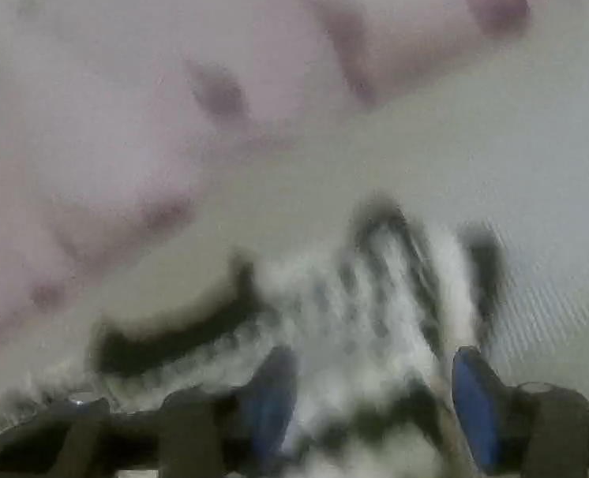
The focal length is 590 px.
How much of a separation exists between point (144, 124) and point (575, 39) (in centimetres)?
46.6

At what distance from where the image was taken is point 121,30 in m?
0.596

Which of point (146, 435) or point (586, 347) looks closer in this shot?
point (146, 435)

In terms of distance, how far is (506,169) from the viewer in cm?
30.3

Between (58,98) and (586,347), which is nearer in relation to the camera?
(586,347)

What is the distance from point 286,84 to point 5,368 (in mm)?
486

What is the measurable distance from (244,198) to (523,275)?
358mm

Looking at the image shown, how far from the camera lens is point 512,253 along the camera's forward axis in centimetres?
24.7

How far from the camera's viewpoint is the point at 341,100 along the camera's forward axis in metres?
0.610

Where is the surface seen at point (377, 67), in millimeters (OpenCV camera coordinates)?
(81, -173, 572)

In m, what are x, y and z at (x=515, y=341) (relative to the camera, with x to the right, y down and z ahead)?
(0.082, 0.039, 0.208)

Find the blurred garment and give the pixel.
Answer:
(365,326)

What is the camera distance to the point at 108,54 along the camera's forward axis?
2.011 feet

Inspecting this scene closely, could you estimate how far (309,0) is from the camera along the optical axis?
545 millimetres

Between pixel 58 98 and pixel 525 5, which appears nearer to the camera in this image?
pixel 525 5

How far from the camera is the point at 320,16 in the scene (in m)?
0.553

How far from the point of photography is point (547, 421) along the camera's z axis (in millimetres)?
78

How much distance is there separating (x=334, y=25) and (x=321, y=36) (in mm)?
24
